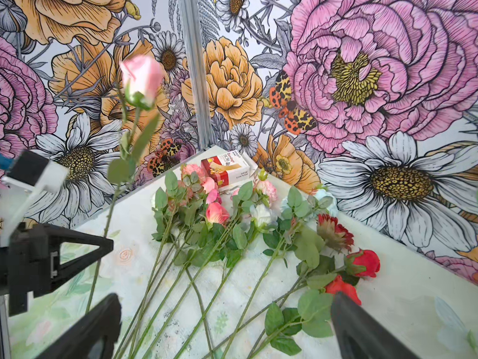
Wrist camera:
Turn the picture a full 360 degrees. Is the maroon bloom at [333, 232] now to the left or right of the small white rose at [260, 213]?
A. right B. left
A

If the gripper visits the small white rose at [260, 213] and then comes home, is the outward part of the trip rightward as seen from the wrist camera?
A. yes B. no
A

Is the strip of image to the left of the maroon bloom at [333, 232] narrower than the strip to its right?
A. no B. yes
A

